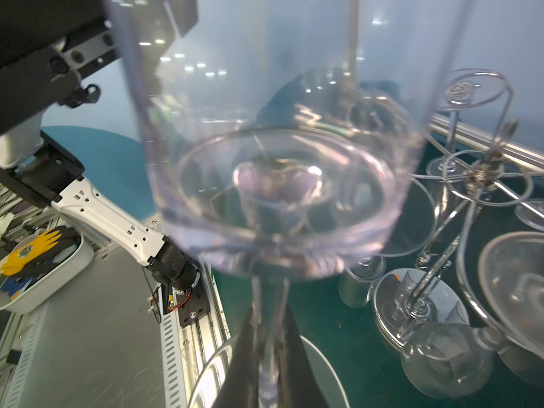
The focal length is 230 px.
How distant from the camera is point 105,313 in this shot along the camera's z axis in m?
0.60

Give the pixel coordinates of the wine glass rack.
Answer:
[480,172]

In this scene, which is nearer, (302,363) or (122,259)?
(302,363)

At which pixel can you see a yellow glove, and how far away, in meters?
(40,240), 0.665 meters

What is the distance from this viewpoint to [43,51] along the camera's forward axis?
11.0cm

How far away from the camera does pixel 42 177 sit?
1.158 feet

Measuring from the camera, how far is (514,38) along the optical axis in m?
0.43

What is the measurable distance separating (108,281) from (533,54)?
1.09 meters

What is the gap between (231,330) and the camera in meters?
0.50

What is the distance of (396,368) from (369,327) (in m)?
0.06

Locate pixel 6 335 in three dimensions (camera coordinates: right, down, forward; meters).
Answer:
(-0.740, 0.342, 0.637)

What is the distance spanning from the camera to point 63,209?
378 mm

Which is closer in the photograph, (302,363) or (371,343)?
(302,363)

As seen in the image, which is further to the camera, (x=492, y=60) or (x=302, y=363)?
(x=492, y=60)

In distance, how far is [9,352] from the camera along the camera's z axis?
579mm

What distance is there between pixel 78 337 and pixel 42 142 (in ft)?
1.56

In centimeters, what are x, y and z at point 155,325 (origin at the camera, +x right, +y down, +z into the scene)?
(-27.2, 26.2, 54.2)

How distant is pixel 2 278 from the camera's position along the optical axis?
27.07 inches

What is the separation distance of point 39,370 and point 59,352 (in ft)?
0.16
